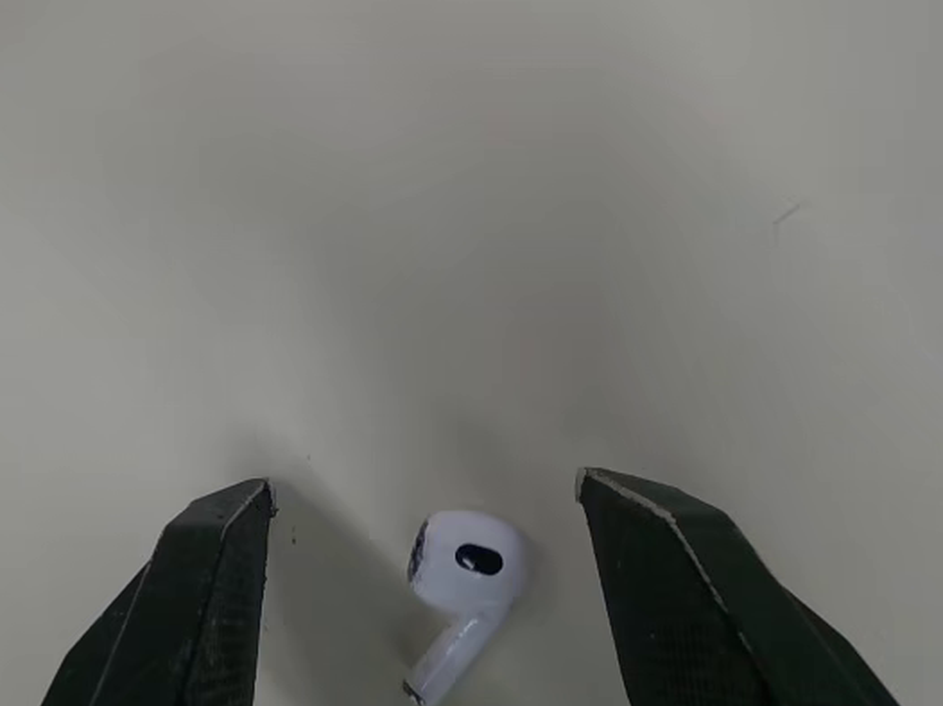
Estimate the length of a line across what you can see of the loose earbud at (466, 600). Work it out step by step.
Physical size ~ 2.4 cm
Edge pixels: (466, 671), (468, 512)
Size in pixels = sqrt((468 - 466)**2 + (671 - 512)**2) = 159 px
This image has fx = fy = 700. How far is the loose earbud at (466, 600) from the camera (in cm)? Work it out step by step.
Depth = focal length * physical size / size in pixels = 700 * 2.4 / 159 = 10.6 cm
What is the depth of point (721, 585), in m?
0.066
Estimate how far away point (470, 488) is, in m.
0.104
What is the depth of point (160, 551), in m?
0.074
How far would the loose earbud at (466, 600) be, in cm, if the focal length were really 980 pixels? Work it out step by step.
Depth = focal length * physical size / size in pixels = 980 * 2.4 / 159 = 14.8 cm
